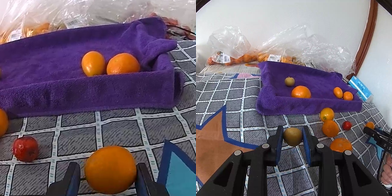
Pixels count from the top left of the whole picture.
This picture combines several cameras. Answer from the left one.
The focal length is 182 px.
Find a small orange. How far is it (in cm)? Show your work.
Pixel: (110, 170)
Endpoints: (84, 172), (136, 167)
Size in pixels = √((136 - 84)² + (172 - 167)²) = 52 px
Actual size ≈ 3.0 cm
Depth = focal length · actual size / size in pixels = 182 · 3.0 / 52 = 10.5 cm
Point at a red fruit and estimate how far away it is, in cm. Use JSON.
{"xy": [25, 148], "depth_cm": 14.5}
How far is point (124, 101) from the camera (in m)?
0.187
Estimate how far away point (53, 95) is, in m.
0.182
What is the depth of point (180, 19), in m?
0.373
